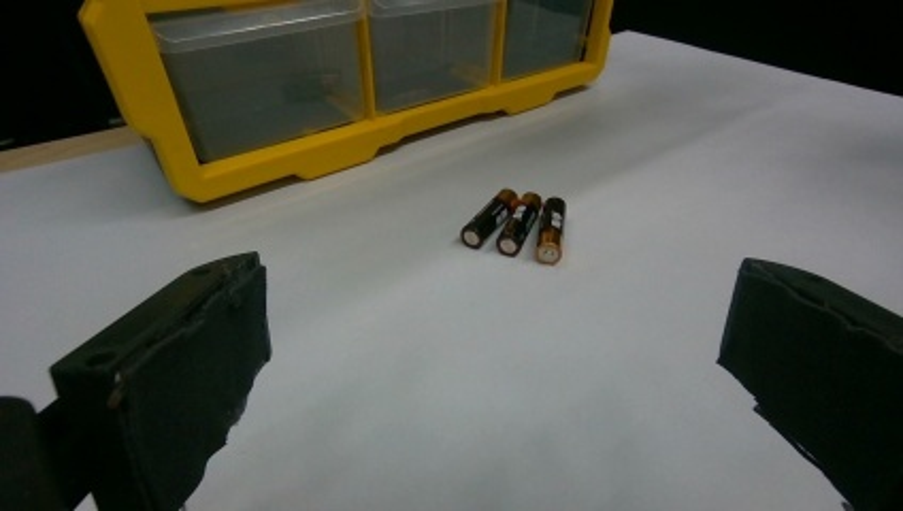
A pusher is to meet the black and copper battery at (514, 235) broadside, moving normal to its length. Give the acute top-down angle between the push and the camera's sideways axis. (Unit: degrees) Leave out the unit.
24
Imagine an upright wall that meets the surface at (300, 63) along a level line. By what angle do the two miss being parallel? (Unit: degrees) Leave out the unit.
3
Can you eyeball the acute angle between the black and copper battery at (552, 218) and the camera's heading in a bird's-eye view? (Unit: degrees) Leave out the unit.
14
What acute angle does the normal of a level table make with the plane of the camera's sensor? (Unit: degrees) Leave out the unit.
39
